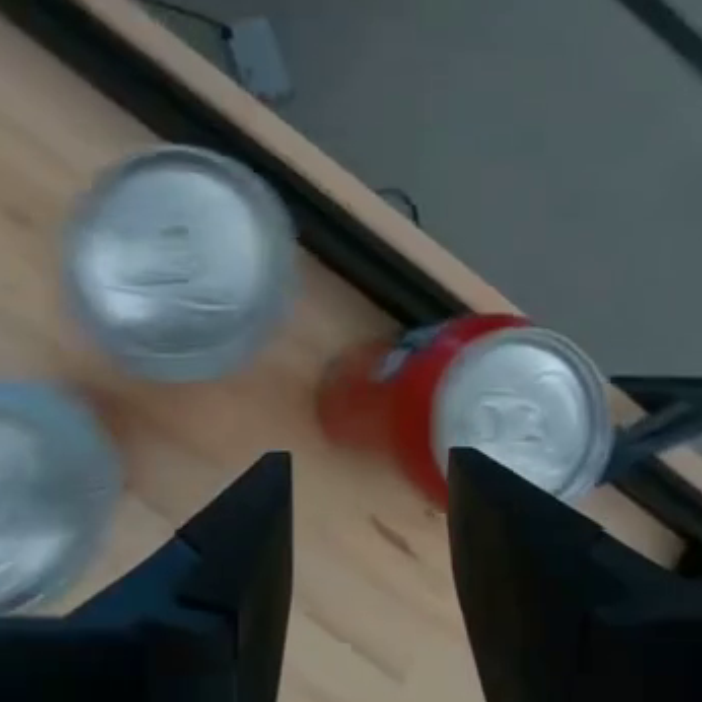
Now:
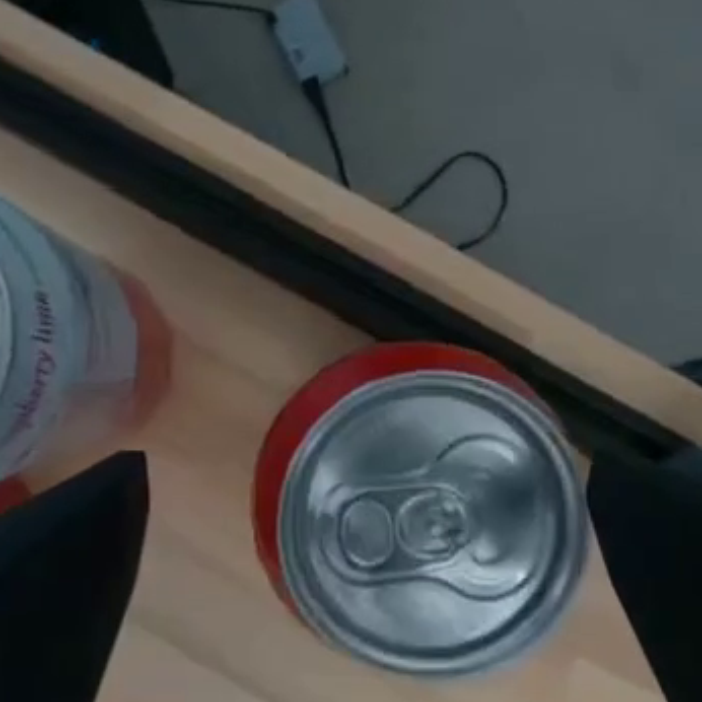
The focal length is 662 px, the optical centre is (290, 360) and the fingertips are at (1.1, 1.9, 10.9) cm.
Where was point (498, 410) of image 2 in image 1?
[560, 355]
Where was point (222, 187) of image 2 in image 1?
[318, 197]
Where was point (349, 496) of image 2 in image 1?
[474, 399]
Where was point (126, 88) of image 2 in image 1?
[237, 99]
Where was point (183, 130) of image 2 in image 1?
[282, 145]
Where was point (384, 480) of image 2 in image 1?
[493, 393]
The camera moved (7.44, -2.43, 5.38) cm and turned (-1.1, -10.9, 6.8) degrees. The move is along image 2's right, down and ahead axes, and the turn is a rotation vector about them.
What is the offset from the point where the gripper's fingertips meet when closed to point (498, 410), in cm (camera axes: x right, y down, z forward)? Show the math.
Same point in image 1: (560, 355)
Lens distortion: small
Without the rotation = (560, 355) rotated by (1.1, 10.9, -6.8) degrees = (718, 298)
Parallax in x = 718 - 498 = 220 px
Pixels from centre = 718 - 290 = 428 px
Depth = (focal length * move right - pixels from centre * move ahead) / parallax = (662 * 7.44 - 428 * 5.38) / 220 = (4925.28 - 2302.64) / 220 = 2622.64 / 220 = 11.9 cm
Right of the camera = (x - centre x) * depth / focal length = (498 - 290) * 11.9 / 662 = 3.7 cm
Down from the camera = (y - centre y) * depth / focal length = (410 - 360) * 11.9 / 662 = 0.9 cm
From the fingertips = (right, down, depth) - fingertips = (3.7, 0.9, 11.9) - (1.1, 1.9, 10.9) = (2.6, -1.0, 1.0) cm
Between the fingers? maybe
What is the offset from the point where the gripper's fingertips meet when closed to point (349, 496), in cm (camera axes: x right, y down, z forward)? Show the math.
Same point in image 1: (474, 399)
Lens distortion: small
Without the rotation = (474, 399) rotated by (1.1, 10.9, -6.8) degrees = (622, 357)
Parallax in x = 622 - 349 = 273 px
Pixels from centre = 622 - 290 = 332 px
Depth = (focal length * move right - pixels from centre * move ahead) / parallax = (662 * 7.44 - 332 * 5.38) / 273 = (4925.28 - 1786.16) / 273 = 3139.12 / 273 = 11.5 cm
Right of the camera = (x - centre x) * depth / focal length = (349 - 290) * 11.5 / 662 = 1.0 cm
Down from the camera = (y - centre y) * depth / focal length = (496 - 360) * 11.5 / 662 = 2.4 cm
From the fingertips = (right, down, depth) - fingertips = (1.0, 2.4, 11.5) - (1.1, 1.9, 10.9) = (-0.1, 0.5, 0.6) cm
Between the fingers? yes
